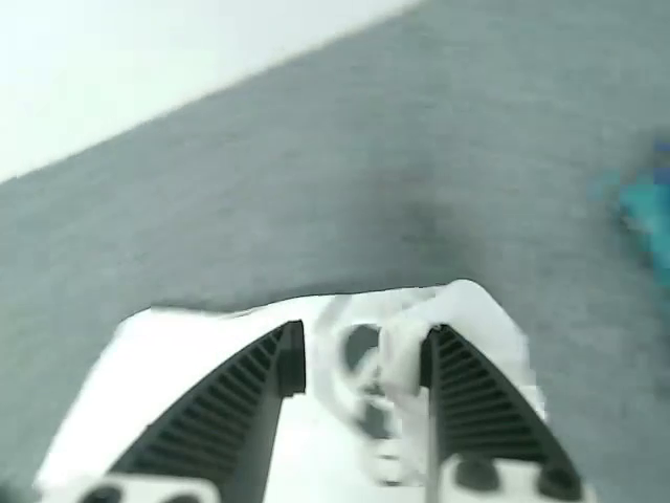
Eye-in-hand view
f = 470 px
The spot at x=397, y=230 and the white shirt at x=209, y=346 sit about 141 mm from each other.
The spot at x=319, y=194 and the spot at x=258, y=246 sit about 54 mm from each other.
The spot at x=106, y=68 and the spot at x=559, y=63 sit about 324 mm from each other.
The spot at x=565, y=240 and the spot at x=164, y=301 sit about 264 mm from each other.
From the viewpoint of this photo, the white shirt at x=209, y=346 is 298 mm away.
